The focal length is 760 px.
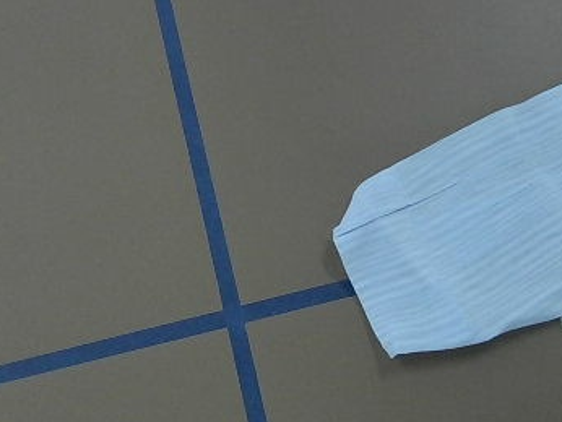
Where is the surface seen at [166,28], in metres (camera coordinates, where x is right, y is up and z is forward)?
(-0.070, 0.112, 0.468)

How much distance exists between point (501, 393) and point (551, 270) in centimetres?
7.4

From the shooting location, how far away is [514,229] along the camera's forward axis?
424 mm

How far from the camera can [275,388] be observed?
16.05 inches

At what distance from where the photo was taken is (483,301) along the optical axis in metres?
0.41

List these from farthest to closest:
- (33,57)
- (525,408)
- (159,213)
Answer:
1. (33,57)
2. (159,213)
3. (525,408)

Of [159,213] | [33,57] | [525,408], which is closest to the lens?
[525,408]

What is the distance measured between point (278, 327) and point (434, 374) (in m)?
0.09

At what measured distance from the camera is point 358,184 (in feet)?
1.44

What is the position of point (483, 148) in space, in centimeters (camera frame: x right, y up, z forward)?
(11.8, 3.6, 43.8)

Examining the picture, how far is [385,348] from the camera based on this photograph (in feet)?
1.34

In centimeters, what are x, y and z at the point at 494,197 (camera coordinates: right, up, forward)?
(12.2, 0.8, 43.0)

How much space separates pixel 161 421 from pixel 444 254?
18.0 cm

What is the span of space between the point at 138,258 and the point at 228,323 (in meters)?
0.06

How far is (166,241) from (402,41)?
186 mm

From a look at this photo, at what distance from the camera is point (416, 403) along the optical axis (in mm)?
403

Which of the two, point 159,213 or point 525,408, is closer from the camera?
point 525,408

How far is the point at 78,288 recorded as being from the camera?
1.398 feet

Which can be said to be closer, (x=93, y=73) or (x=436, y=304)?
(x=436, y=304)

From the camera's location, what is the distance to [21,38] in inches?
18.47

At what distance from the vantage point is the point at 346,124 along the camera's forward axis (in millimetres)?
447

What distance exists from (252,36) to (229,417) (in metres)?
0.23

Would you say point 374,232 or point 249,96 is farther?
point 249,96
